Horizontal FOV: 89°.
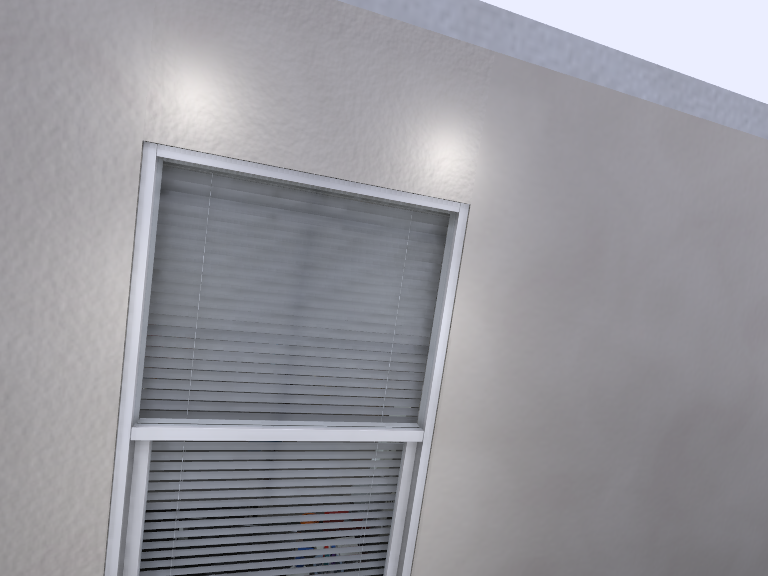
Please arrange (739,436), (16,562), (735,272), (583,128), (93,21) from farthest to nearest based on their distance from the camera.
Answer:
(739,436) > (735,272) > (583,128) > (16,562) > (93,21)

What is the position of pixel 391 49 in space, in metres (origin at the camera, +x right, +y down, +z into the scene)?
(0.017, -0.540, 0.892)

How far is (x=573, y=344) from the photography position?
112.6 cm

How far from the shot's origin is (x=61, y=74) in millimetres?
736

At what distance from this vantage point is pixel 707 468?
1339 millimetres

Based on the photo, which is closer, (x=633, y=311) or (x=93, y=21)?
(x=93, y=21)

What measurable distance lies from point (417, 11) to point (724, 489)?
5.903 feet

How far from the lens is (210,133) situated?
0.81m

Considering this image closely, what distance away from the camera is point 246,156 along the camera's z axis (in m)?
0.84

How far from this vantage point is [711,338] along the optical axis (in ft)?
4.17

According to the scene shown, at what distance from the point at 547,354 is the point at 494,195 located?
1.540 feet

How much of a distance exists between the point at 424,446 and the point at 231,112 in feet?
3.02

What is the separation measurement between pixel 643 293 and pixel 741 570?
1.20m

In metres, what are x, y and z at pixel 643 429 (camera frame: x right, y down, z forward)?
(0.815, 0.445, 1.238)

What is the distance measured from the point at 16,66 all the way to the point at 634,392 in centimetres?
168.3

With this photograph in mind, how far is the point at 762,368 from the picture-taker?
4.438ft

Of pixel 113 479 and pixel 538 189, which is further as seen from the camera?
pixel 538 189

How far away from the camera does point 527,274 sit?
41.65 inches

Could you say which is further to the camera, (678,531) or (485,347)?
(678,531)

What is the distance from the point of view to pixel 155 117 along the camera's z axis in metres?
0.79

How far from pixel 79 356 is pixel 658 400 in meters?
1.56

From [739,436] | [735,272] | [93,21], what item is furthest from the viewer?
[739,436]

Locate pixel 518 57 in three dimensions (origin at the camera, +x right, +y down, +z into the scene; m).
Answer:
(0.333, -0.571, 0.977)
